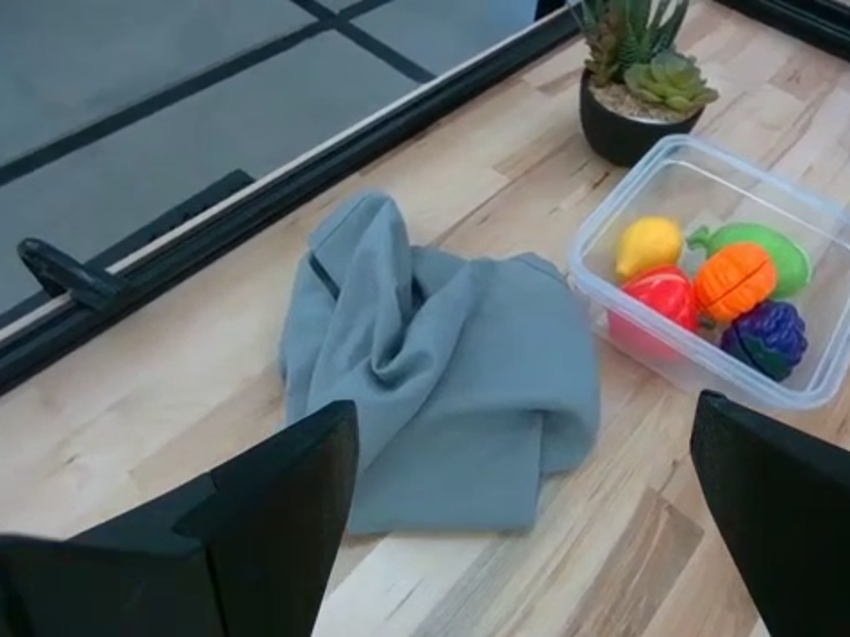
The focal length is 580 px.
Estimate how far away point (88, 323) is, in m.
0.36
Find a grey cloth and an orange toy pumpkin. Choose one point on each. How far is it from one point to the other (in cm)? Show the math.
Grey cloth: at (436, 336), depth: about 30.5 cm
Orange toy pumpkin: at (734, 286), depth: about 35.9 cm
Difference across the image: about 18.5 cm
Depth difference = 35.9 - 30.5 = 5.4 cm
Distance = sqrt(difference across the image^2 + depth difference^2) = sqrt(18.5^2 + 5.4^2) = 19.3 cm
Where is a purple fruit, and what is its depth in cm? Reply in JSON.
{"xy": [761, 339], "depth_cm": 35.1}
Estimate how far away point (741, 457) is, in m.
0.09
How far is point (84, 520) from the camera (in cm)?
30.8
